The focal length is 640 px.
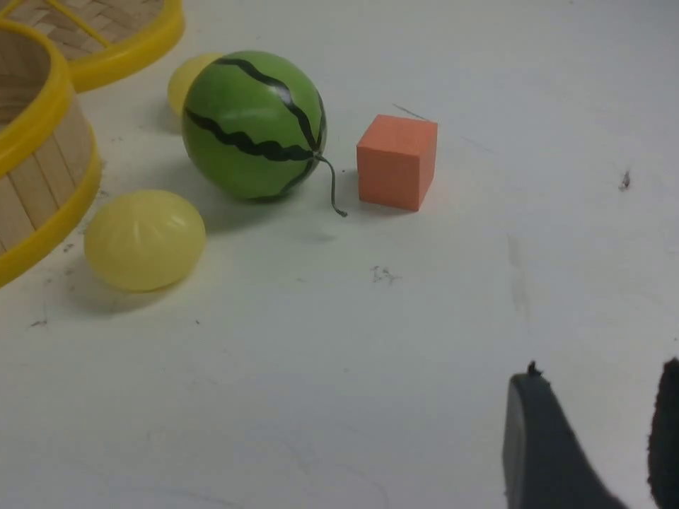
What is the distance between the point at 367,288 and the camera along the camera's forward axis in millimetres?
309

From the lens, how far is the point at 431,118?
41.2 cm

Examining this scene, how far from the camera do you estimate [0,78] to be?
0.43 meters

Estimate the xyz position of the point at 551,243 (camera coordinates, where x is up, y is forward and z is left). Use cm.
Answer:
(0.5, 32.0, -10.6)

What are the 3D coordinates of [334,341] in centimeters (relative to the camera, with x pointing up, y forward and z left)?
(-3.9, 28.8, 0.2)

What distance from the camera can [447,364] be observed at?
27.3 centimetres

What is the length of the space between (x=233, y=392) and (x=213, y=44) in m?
0.33

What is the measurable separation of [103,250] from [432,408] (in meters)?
0.17

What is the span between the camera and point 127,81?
479 mm

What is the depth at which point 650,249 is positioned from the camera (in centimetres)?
31.1

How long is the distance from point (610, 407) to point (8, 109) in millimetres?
378

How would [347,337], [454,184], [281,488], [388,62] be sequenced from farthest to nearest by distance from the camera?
[388,62]
[454,184]
[347,337]
[281,488]

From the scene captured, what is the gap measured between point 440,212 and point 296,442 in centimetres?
15.2

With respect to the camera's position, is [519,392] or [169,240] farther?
[169,240]

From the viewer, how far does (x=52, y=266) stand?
1.113 feet

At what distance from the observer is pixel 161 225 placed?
304 millimetres

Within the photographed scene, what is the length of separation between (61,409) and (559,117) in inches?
12.67

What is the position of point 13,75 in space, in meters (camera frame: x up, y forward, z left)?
(0.117, 0.427, 0.213)

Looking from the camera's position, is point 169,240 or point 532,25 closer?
point 169,240

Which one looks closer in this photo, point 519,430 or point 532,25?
point 519,430

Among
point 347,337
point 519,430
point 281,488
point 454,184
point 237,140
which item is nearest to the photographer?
point 519,430

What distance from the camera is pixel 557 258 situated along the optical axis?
1.026 ft

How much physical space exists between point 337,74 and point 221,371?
0.856 ft
